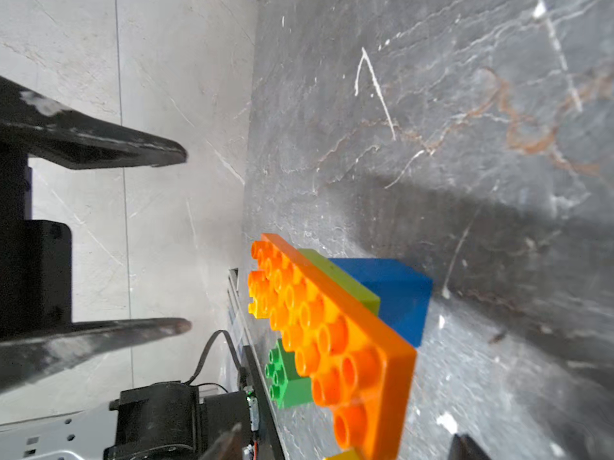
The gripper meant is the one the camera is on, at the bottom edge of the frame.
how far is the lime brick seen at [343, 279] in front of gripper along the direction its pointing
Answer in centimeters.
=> 5.0 centimeters
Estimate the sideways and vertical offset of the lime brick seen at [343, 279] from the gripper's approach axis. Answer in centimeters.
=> 0.3 centimeters left / 2.5 centimeters up
